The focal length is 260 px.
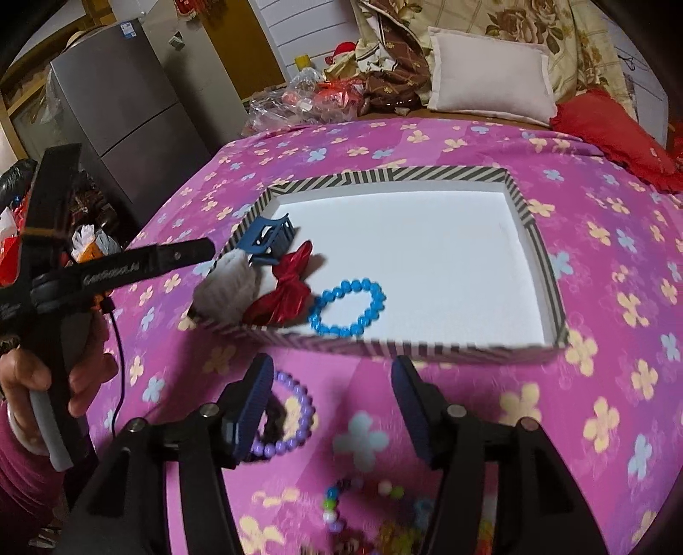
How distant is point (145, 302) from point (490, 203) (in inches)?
20.87

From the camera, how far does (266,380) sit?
0.350 feet

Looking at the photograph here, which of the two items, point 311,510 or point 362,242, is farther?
point 362,242

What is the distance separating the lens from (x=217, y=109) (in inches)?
49.22

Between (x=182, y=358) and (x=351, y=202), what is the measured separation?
0.933ft

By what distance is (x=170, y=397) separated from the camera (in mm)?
231

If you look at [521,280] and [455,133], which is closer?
[521,280]

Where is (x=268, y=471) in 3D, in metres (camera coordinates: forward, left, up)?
(0.162, 0.047, -0.137)

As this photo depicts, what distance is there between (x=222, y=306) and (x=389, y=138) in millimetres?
445

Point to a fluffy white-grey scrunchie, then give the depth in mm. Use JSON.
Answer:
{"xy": [229, 288], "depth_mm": 240}

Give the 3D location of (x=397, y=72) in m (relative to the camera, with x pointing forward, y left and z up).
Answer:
(0.574, -0.211, 0.680)

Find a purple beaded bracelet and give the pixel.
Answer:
(290,423)

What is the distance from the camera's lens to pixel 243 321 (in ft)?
0.799

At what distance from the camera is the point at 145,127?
850mm

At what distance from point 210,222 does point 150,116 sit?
107.8 centimetres

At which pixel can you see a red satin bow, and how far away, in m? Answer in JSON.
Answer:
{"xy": [288, 284], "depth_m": 0.235}

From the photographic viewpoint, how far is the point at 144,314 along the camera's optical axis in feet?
1.128

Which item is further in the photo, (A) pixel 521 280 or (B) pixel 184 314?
(B) pixel 184 314

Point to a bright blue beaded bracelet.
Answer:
(348, 310)

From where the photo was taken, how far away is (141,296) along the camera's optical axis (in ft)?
1.250

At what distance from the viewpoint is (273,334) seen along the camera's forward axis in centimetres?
20.2
